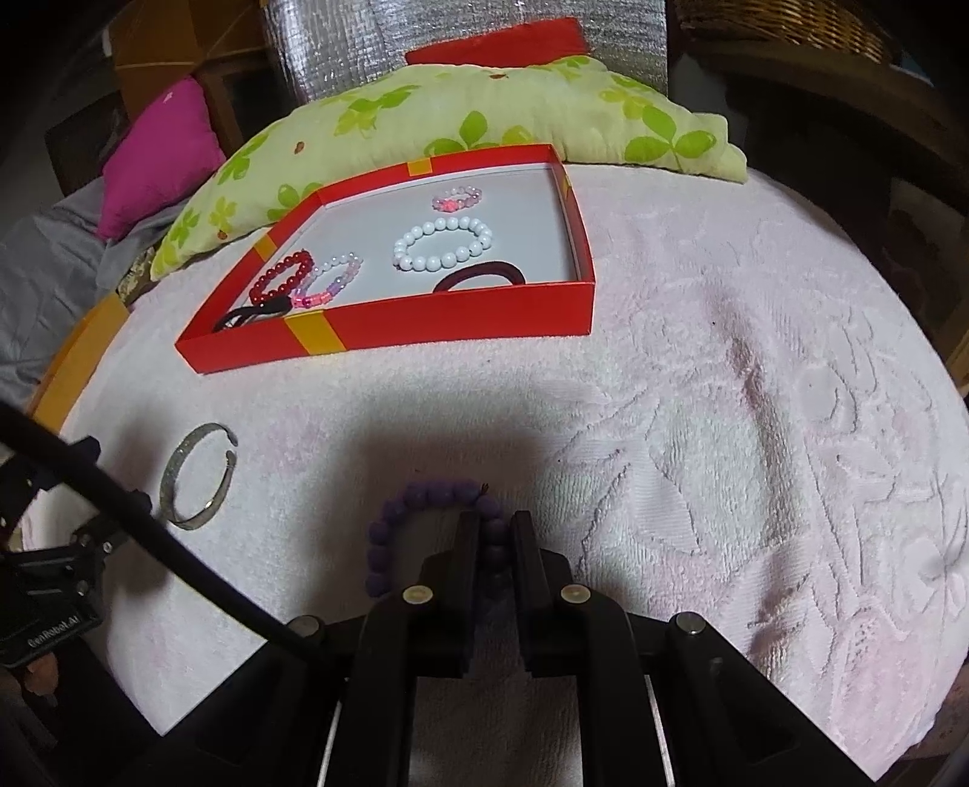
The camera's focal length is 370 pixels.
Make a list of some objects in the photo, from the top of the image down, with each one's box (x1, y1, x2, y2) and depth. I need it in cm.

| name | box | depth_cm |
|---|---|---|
| red box | [176, 145, 595, 373] | 15.7 |
| pink clear bead bracelet | [432, 185, 482, 213] | 27.1 |
| white bead bracelet | [393, 216, 492, 272] | 21.2 |
| red bead bracelet | [250, 249, 314, 306] | 25.5 |
| pink clear bead bracelet | [289, 253, 363, 309] | 21.7 |
| dark hair tie | [432, 261, 526, 293] | 19.6 |
| dark hair tie | [212, 294, 292, 333] | 21.8 |

